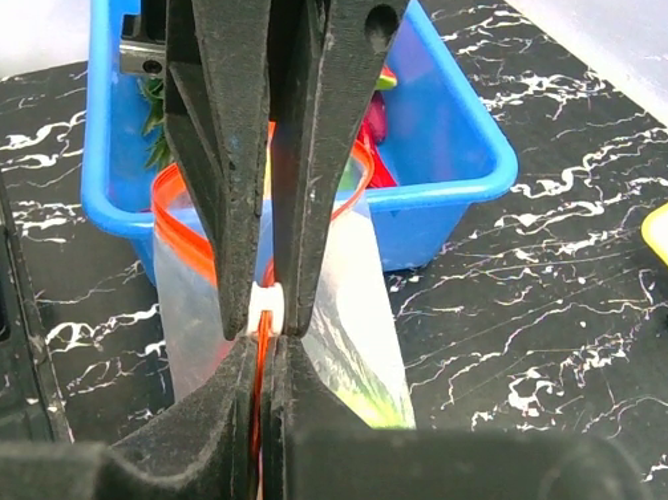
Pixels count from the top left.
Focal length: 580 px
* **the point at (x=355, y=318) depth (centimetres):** 18.4
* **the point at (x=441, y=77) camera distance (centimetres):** 50.4
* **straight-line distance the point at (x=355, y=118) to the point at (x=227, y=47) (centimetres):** 3.4
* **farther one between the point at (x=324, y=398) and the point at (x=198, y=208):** point at (x=198, y=208)
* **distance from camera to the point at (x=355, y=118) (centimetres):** 13.9
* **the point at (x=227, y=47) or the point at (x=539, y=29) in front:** point at (x=227, y=47)
